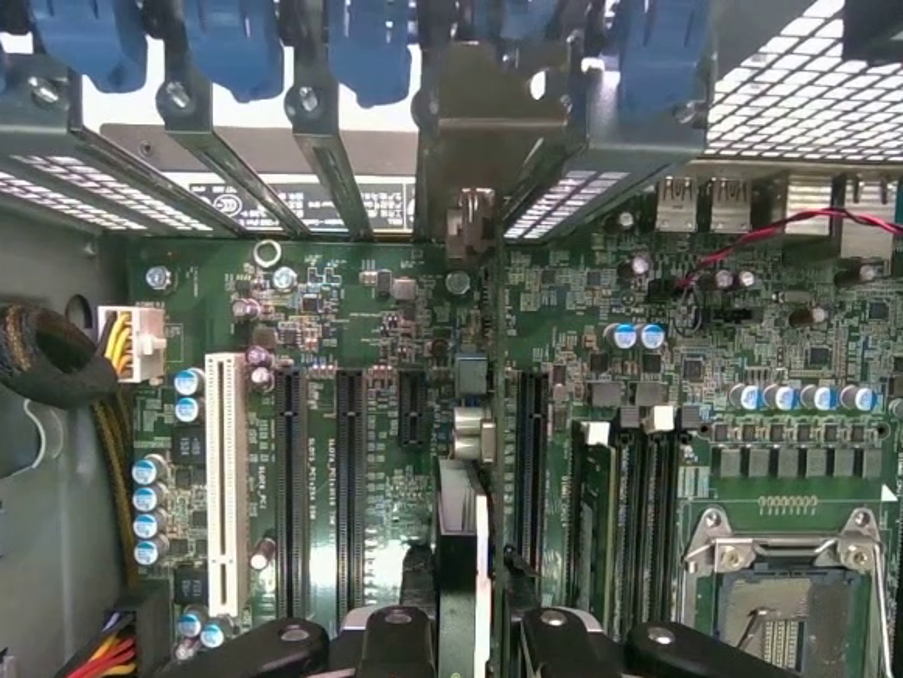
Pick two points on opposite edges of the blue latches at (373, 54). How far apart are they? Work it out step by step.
True span ≈ 1.1 cm
Edges: (328, 54), (409, 54)
Apparent span = 409 − 328 = 81 px
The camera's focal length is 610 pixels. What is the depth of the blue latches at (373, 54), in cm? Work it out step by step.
Depth = focal length × true span ÷ apparent span = 610 × 1.1 ÷ 81 = 8.3 cm
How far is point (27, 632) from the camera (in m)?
0.163
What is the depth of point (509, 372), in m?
0.209
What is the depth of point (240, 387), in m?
0.200
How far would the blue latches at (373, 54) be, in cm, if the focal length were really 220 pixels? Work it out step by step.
Depth = focal length × true span ÷ apparent span = 220 × 1.1 ÷ 81 = 3.0 cm
